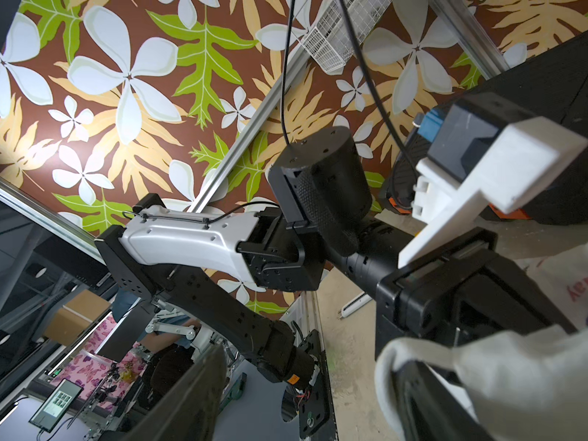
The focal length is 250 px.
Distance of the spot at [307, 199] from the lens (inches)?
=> 7.3 in
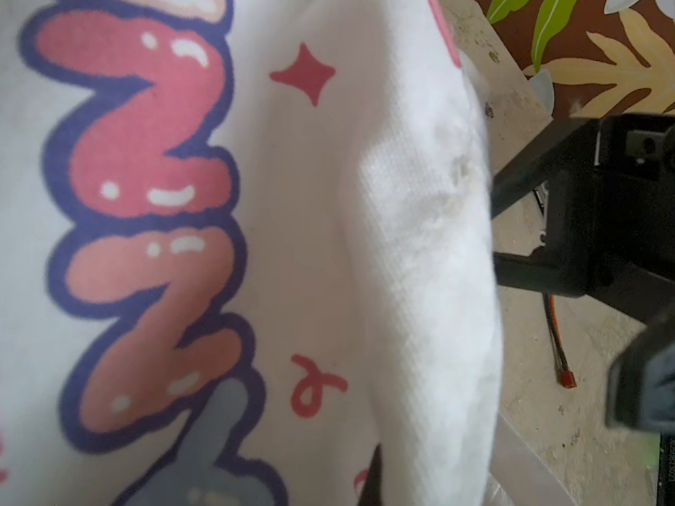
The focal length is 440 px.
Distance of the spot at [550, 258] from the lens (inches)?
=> 6.2 in
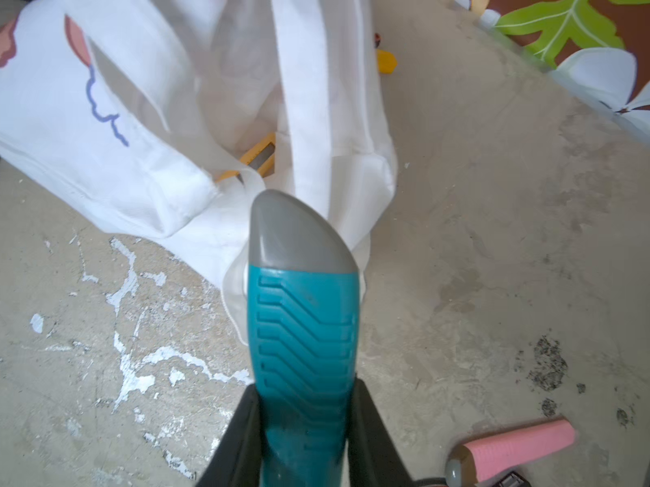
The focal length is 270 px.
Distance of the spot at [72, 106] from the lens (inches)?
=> 5.6 in
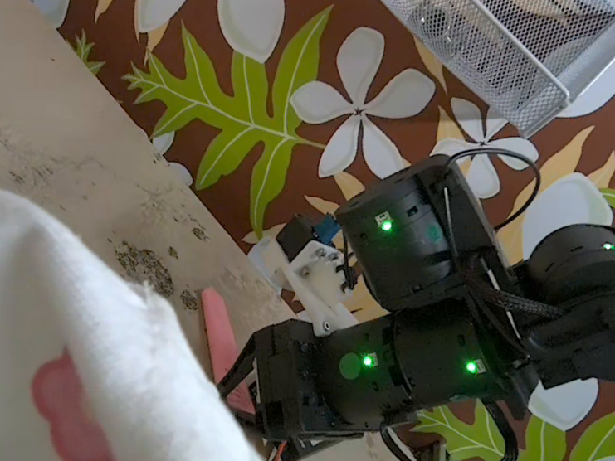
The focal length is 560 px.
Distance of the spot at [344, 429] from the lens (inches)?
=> 13.5 in
